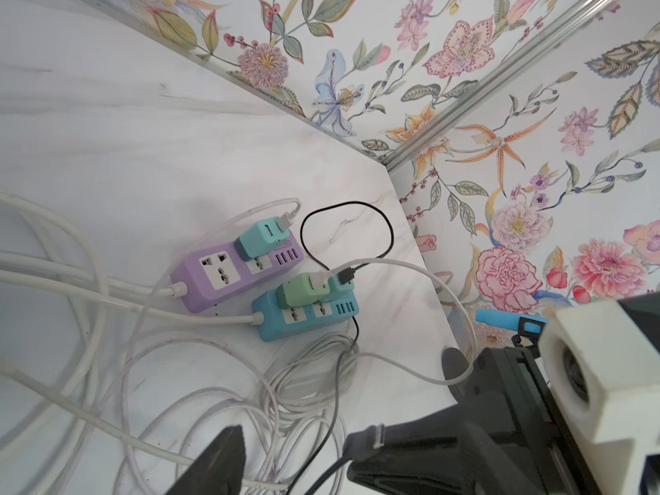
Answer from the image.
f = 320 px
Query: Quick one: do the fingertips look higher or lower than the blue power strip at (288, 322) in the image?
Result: lower
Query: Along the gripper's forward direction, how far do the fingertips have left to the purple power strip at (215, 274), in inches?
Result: approx. 8.5 in
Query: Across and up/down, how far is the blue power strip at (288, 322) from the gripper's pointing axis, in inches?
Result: left by 2.9 in and down by 5.2 in
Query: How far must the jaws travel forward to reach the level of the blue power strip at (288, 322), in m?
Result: approx. 0.234 m
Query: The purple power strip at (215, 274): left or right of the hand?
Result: left
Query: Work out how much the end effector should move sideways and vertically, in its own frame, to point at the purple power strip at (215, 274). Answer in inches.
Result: left by 5.3 in and down by 2.6 in
